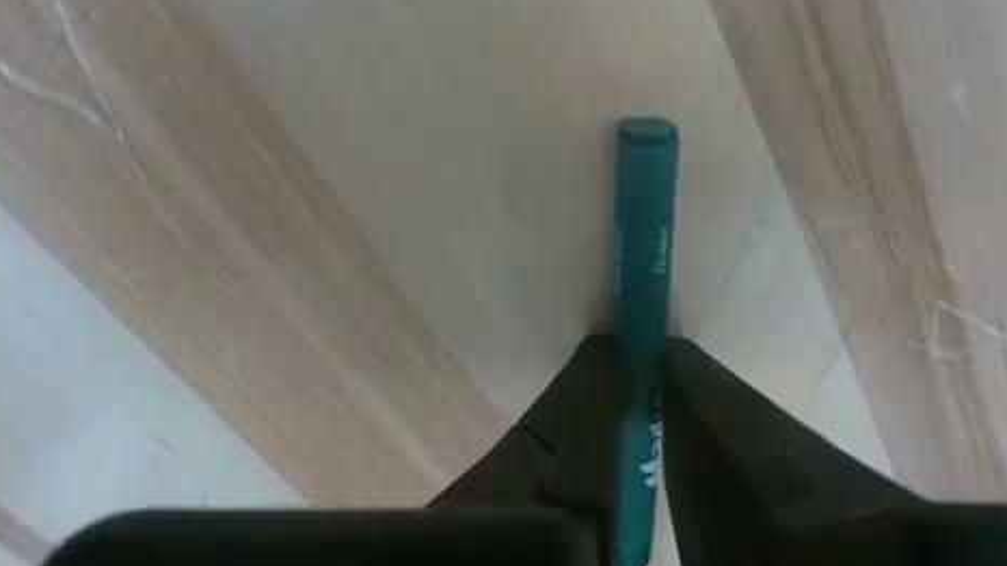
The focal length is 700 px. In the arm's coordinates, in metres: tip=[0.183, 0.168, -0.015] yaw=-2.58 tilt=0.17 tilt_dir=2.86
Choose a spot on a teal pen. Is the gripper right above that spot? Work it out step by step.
Teal pen: at (647, 240)
Spot straight below the gripper: (631, 363)
Gap right in the image ≈ 0.000 m
Gap up in the image ≈ 0.024 m
Image right, in the arm's axes = (cos(yaw), sin(yaw)) = (cos(-2.58), sin(-2.58)) = (-0.846, -0.533)
Image up, in the arm's axes = (-sin(yaw), cos(yaw)) = (0.533, -0.846)
Move = gap right × image right + gap up × image up = 0.000 × (-0.846, -0.533) + 0.024 × (0.533, -0.846) = (0.013, -0.020) m
Target = tip + move = (0.183, 0.168) + (0.013, -0.020) = (0.196, 0.148) m
Length of the move = √(0.013² + (-0.020)²) = 0.024 m
Lined up (within 0.02 m)? 0.024 ≥ 0.02, so no
